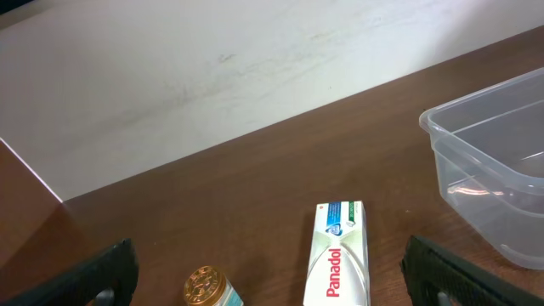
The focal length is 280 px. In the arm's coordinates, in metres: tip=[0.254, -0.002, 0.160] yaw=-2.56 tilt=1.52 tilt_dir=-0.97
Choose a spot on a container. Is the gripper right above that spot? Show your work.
Container: pixel (484, 127)
Where the gripper would land: below the picture
Error right in the picture: about 0.193 m
Error up in the picture: about 0.192 m
Picture right, in the arm's axes = (cos(yaw), sin(yaw)) = (cos(-2.56), sin(-2.56)) = (-0.836, -0.549)
Picture up, in the arm's axes = (-sin(yaw), cos(yaw)) = (0.549, -0.836)
Move = error right * picture right + error up * picture up = 0.193 * (-0.836, -0.549) + 0.192 * (0.549, -0.836) = (-0.056, -0.266) m
New position = tip + move = (0.254, -0.002) + (-0.056, -0.266) = (0.198, -0.268) m
Distance to move = sqrt((-0.056)^2 + (-0.266)^2) = 0.272 m
Lined up (within 0.02 m)? 0.272 >= 0.02, so no
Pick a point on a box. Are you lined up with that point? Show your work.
Box: pixel (337, 277)
Where the gripper would land: below the picture
Error right in the picture: about 0.009 m
Error up in the picture: about 0.086 m
Picture right, in the arm's axes = (cos(yaw), sin(yaw)) = (cos(-2.56), sin(-2.56)) = (-0.836, -0.549)
Picture up, in the arm's axes = (-sin(yaw), cos(yaw)) = (0.549, -0.836)
Move = error right * picture right + error up * picture up = 0.009 * (-0.836, -0.549) + 0.086 * (0.549, -0.836) = (0.040, -0.077) m
New position = tip + move = (0.254, -0.002) + (0.040, -0.077) = (0.294, -0.079) m
Distance to move = sqrt(0.040^2 + (-0.077)^2) = 0.087 m
Lined up (within 0.02 m)? 0.087 >= 0.02, so no
